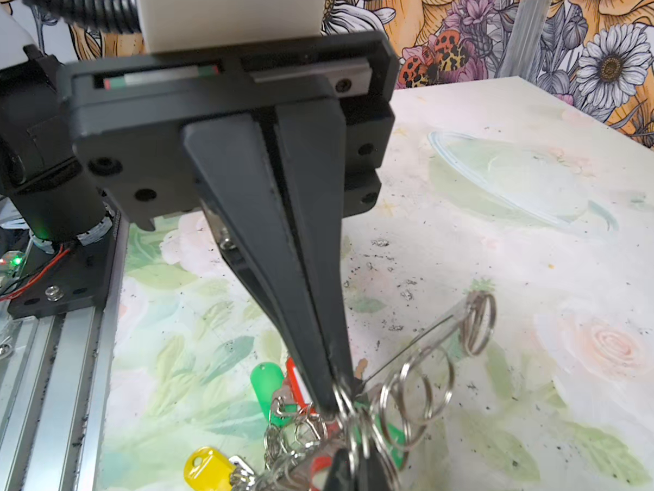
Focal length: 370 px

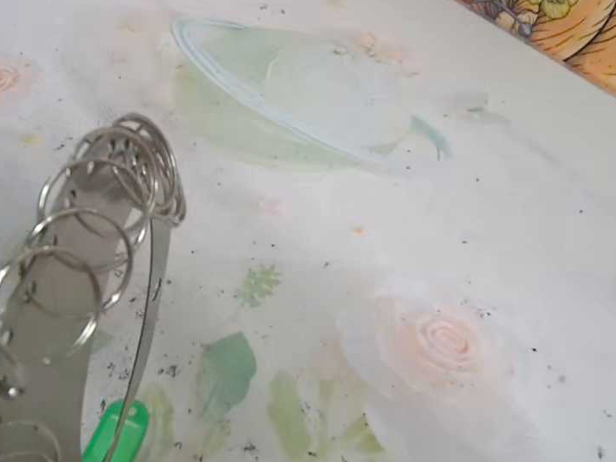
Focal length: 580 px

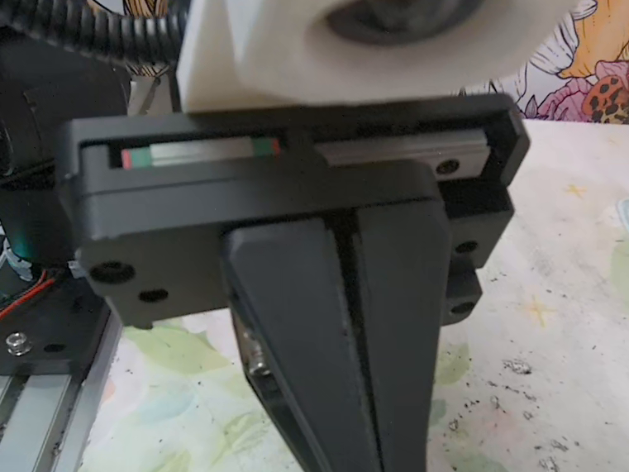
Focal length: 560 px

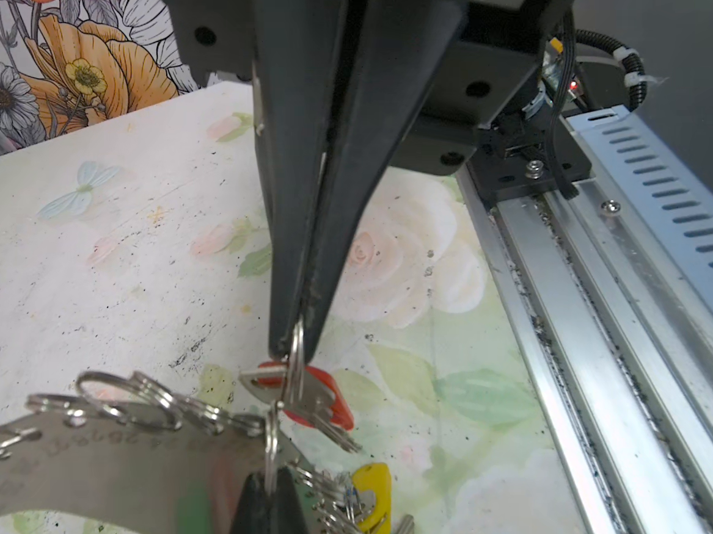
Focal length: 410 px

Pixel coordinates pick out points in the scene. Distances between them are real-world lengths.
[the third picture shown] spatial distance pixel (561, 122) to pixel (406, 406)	60.8 cm
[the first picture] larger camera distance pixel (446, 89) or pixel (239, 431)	pixel (446, 89)
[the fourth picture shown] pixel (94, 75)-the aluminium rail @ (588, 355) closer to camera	the aluminium rail @ (588, 355)
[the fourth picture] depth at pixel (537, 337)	26.5 cm
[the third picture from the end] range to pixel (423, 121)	49.0 cm
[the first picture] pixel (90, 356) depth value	30.3 cm
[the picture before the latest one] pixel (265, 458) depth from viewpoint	28.5 cm
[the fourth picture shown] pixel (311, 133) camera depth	8.6 cm
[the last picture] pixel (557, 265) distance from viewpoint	28.9 cm
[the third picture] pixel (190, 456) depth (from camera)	28.8 cm
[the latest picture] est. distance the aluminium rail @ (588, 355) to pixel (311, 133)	22.0 cm
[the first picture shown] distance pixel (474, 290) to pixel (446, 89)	47.4 cm
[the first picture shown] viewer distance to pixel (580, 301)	31.3 cm
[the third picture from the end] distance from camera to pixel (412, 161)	45.3 cm
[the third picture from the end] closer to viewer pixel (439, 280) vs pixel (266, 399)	pixel (266, 399)
